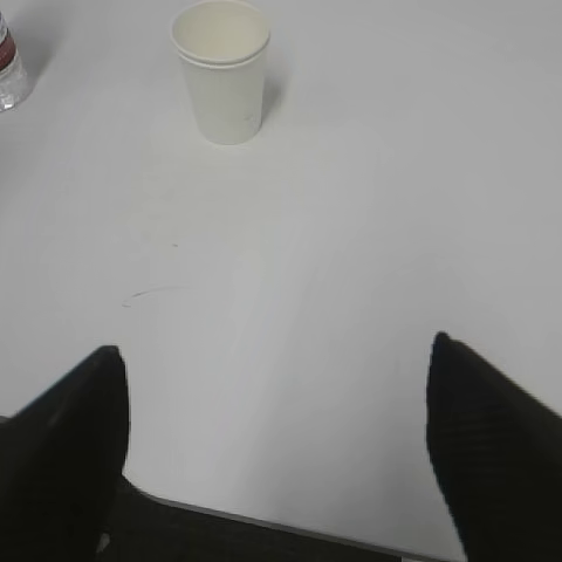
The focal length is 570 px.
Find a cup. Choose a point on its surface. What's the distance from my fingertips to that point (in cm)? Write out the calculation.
Where the fingertips would meet: at (278, 380), depth ≈ 12.1 cm
Cup: at (219, 35), depth ≈ 43.7 cm
Forward = object depth - fingertip depth = 43.7 - 12.1 = 31.6 cm
Right of the fingertips ≈ -4.7 cm
Down from the fingertips ≈ -19.5 cm
Total distance = √(forward² + right² + down²) = √(31.6² + (-4.7)² + (-19.5)²) = 37.4 cm
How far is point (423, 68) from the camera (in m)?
0.530
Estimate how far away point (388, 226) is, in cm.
43.1
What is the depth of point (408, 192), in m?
0.449
